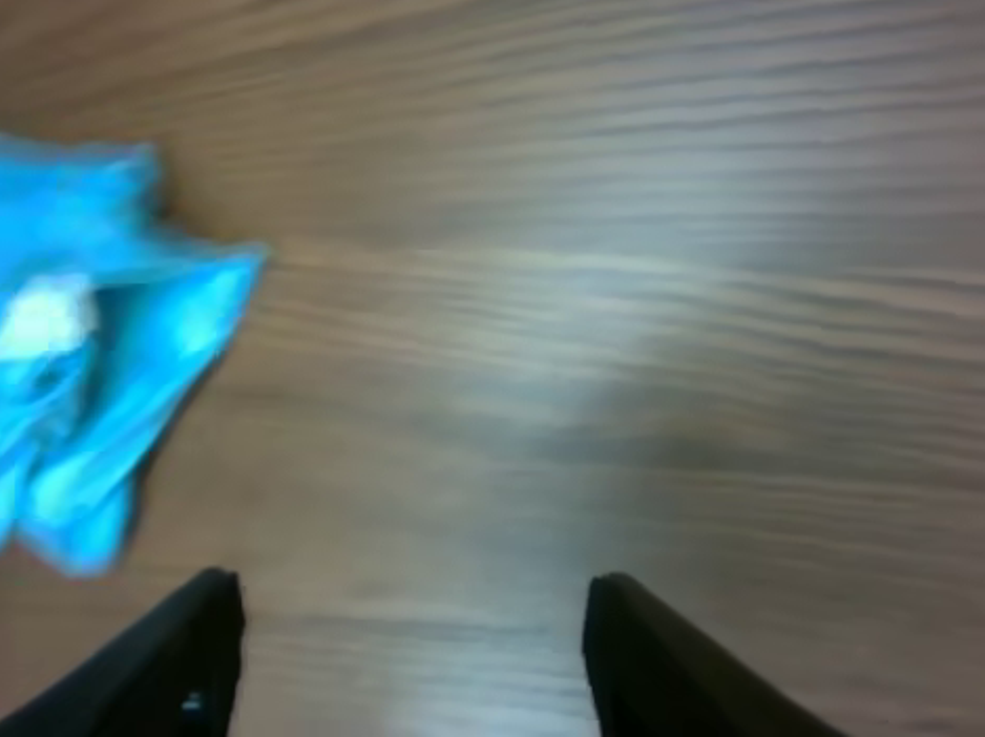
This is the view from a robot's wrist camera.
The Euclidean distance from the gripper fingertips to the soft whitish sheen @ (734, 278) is 22.5 cm.
